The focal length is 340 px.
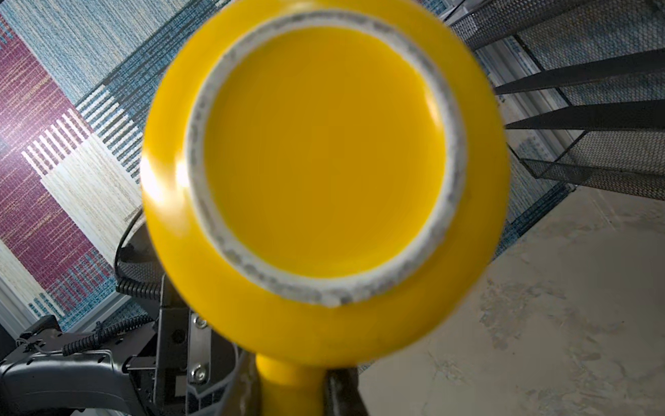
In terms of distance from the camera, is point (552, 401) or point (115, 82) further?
point (115, 82)

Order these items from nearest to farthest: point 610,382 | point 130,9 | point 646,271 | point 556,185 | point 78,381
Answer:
point 78,381, point 610,382, point 646,271, point 130,9, point 556,185

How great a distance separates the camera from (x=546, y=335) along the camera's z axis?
514 mm

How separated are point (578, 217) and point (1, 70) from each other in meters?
1.07

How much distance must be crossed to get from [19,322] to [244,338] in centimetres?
83.0

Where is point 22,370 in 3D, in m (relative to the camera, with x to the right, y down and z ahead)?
(-0.268, 0.131, 0.281)

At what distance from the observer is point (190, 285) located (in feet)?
0.21

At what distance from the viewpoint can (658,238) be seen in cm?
51.8

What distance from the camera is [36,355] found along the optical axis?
283mm

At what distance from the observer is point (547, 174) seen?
630mm

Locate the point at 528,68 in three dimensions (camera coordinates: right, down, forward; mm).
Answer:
(349, -239, 644)

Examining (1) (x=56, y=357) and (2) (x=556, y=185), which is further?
(2) (x=556, y=185)

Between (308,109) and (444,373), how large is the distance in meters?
0.59

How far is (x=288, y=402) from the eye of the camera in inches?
2.94

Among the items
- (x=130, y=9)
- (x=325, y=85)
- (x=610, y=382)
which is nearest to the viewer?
(x=325, y=85)

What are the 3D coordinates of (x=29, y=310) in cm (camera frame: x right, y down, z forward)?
(-60.7, 19.2, 64.1)

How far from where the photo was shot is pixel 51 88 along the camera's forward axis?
573 mm

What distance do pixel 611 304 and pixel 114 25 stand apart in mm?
873

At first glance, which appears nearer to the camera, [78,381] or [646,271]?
[78,381]

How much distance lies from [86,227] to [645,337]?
0.85m

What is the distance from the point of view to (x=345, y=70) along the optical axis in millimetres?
59

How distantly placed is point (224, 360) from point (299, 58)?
0.15 metres

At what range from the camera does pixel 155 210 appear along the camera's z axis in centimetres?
6.3
